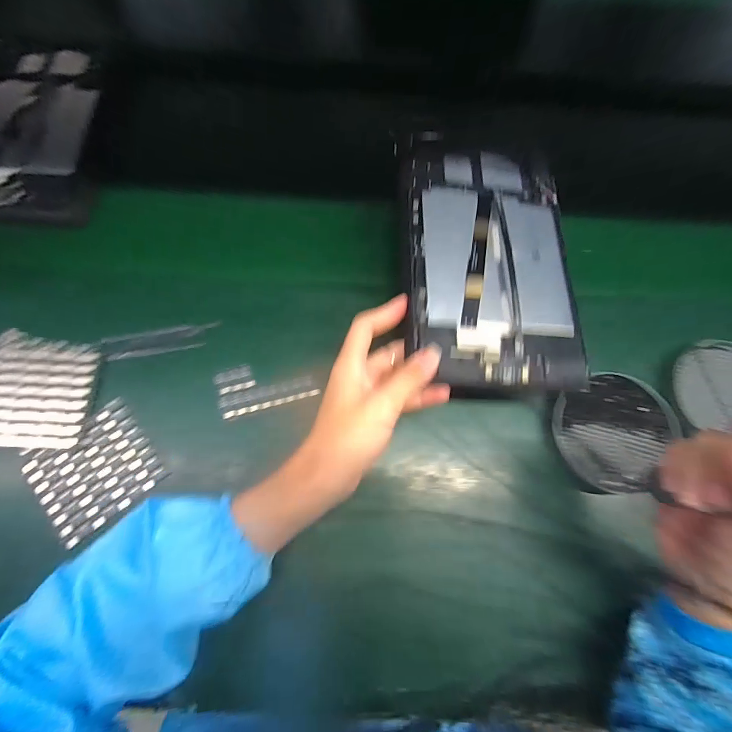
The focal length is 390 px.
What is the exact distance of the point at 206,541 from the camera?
24.5cm

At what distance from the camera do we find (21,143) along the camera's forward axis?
1.455ft

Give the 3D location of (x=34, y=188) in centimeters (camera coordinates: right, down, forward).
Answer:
(-37.1, -19.8, 43.1)

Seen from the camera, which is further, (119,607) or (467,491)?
(467,491)

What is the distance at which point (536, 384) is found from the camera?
0.31m

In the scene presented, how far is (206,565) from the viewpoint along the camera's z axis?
238mm

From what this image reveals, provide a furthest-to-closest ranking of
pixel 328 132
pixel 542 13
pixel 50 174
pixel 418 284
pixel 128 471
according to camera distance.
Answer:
pixel 328 132 → pixel 542 13 → pixel 50 174 → pixel 128 471 → pixel 418 284

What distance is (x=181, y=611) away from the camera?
0.767ft

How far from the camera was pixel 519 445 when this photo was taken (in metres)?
0.37

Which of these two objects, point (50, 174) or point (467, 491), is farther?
point (50, 174)

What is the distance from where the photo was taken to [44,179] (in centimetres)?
43.5

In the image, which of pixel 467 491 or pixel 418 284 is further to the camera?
pixel 467 491

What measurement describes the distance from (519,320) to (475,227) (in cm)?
9.9

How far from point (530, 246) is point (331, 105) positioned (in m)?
0.74

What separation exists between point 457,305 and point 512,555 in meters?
0.23

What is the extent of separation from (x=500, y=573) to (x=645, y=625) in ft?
0.35

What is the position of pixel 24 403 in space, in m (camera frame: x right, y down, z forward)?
(-0.332, 0.036, 0.375)

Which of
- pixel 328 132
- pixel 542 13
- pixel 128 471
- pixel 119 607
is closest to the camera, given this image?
pixel 119 607

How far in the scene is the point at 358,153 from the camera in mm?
906

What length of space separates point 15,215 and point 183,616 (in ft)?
1.51

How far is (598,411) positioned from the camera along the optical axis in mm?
379

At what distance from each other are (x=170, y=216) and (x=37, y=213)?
136 millimetres

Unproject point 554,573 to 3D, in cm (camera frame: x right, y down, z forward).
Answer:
(17.2, 18.9, 35.2)
